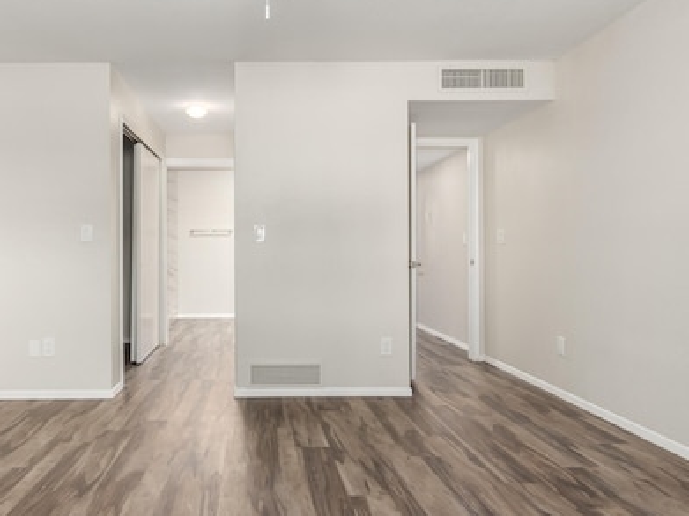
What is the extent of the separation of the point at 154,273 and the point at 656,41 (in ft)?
14.0

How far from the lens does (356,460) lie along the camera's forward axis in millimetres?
2377

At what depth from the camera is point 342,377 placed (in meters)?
3.46

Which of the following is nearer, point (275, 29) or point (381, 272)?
point (275, 29)

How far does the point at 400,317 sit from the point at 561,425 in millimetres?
1141

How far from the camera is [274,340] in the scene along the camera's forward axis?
3.36m

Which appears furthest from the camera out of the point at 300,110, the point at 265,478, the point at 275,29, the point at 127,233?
the point at 127,233

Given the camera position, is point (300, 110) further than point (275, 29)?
Yes

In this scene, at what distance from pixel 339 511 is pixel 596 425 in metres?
1.92

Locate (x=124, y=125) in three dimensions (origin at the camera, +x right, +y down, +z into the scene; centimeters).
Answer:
(-179, -107, 351)

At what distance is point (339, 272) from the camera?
3.45 meters

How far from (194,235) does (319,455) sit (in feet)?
17.0

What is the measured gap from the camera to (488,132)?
15.1 feet

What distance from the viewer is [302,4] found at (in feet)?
8.34

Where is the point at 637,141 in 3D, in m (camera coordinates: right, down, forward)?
(1.62, -0.67, 2.98)

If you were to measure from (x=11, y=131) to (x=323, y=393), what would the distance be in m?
2.94

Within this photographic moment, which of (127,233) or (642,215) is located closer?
(642,215)

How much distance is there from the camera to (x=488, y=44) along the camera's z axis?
3.35 m

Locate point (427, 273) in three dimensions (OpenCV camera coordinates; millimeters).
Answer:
(1020, 203, 6444)

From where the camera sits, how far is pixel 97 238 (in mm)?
3110

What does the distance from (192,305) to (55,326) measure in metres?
3.88

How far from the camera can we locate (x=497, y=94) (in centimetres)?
368

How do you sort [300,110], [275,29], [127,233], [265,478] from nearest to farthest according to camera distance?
[265,478] < [275,29] < [300,110] < [127,233]
